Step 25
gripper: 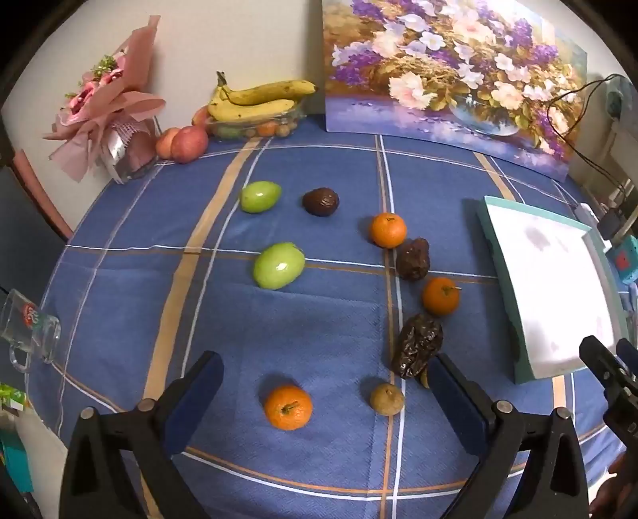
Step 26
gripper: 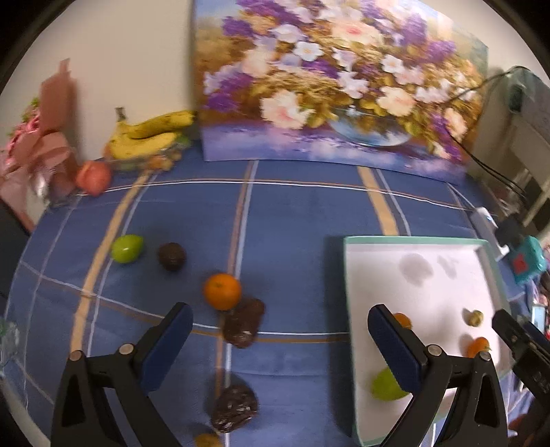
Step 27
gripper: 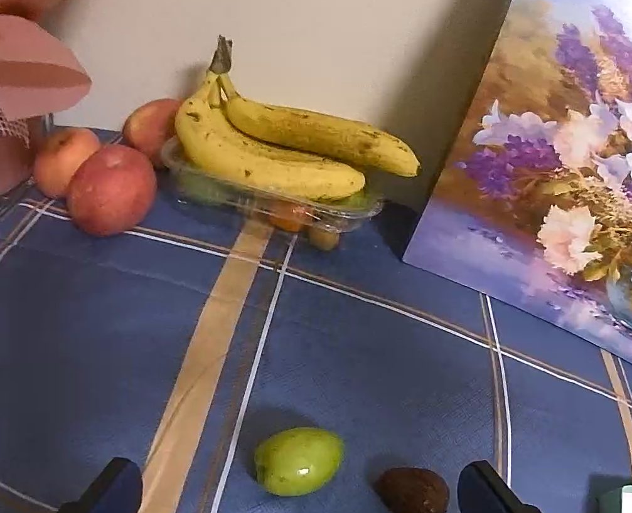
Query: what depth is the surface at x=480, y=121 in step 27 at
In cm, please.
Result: 29.0 centimeters.
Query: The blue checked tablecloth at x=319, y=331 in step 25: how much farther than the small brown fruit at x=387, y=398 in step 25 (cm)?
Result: 4.9 centimeters.
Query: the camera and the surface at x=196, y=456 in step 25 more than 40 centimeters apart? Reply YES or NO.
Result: NO.
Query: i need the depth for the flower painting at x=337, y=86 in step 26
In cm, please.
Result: 26.8 centimeters.
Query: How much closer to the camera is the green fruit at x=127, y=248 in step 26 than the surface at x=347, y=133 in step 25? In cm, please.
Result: 16.2 centimeters.
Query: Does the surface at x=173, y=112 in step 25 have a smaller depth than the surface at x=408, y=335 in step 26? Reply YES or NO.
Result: NO.
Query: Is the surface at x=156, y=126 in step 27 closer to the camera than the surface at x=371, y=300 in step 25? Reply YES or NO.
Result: NO.
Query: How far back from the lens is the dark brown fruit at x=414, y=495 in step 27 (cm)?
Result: 18.2 centimeters.
